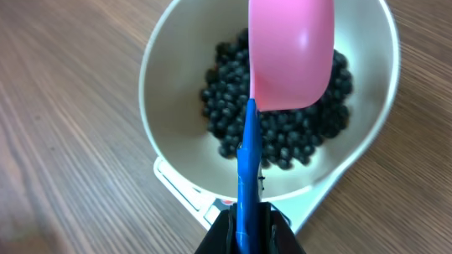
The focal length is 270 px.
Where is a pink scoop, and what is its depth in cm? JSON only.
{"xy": [291, 28], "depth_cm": 10.4}
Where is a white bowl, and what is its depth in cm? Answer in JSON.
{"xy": [203, 19], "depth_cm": 21.9}
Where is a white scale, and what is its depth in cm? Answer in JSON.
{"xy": [297, 208], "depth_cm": 22.0}
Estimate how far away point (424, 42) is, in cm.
23.4
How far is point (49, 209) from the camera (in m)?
0.347
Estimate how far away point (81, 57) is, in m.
0.381
